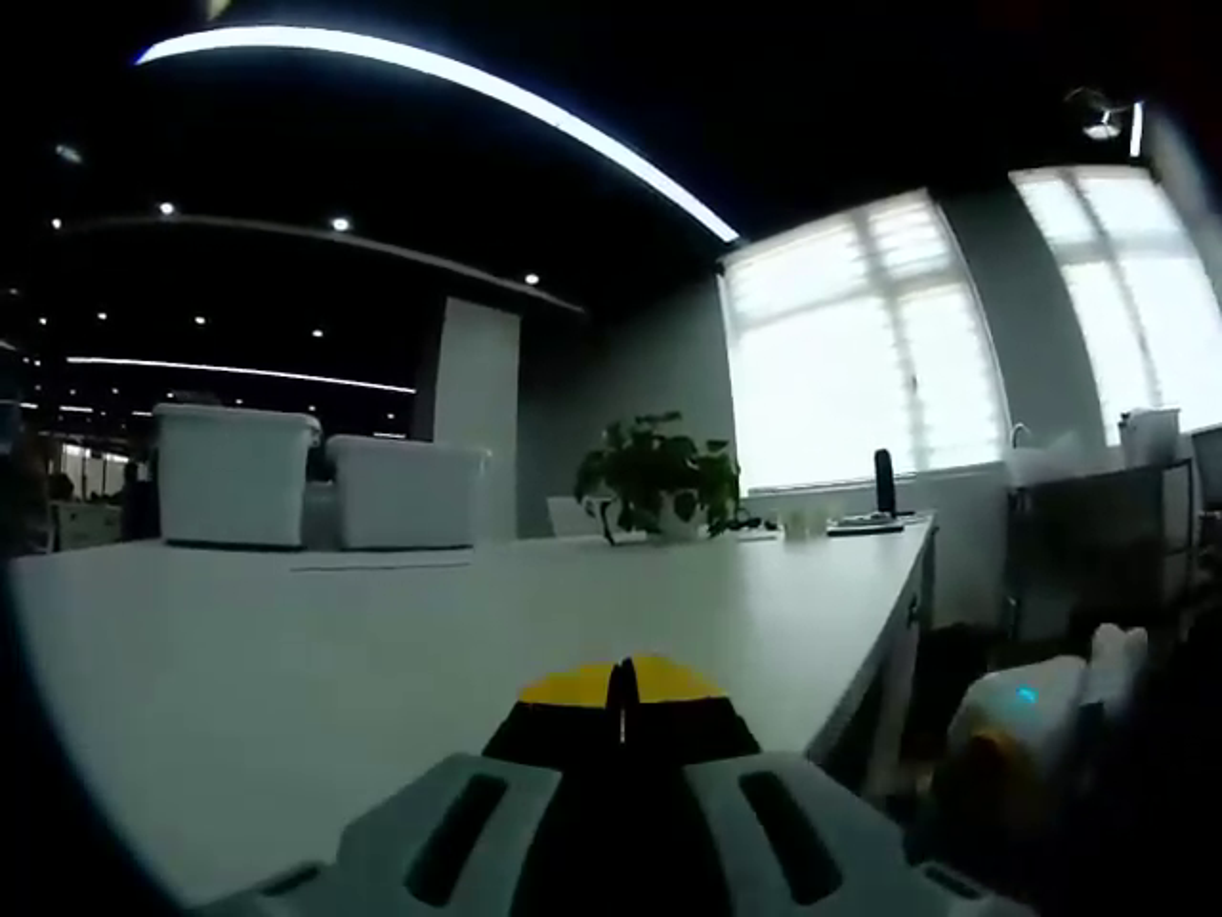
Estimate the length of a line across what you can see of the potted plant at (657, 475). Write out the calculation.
Real size ≈ 39.6 cm
Edge pixels: (576, 480), (738, 472)
Size in pixels = sqrt((738 - 576)^2 + (480 - 472)^2) = 162 px
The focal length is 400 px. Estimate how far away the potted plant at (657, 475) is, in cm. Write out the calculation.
Depth = focal length * real size / size in pixels = 400 * 39.6 / 162 = 97.8 cm
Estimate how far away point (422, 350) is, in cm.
326.2
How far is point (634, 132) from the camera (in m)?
1.889
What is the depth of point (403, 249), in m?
2.408
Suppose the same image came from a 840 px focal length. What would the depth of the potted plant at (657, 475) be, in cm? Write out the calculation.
Depth = focal length * real size / size in pixels = 840 * 39.6 / 162 = 205.3 cm
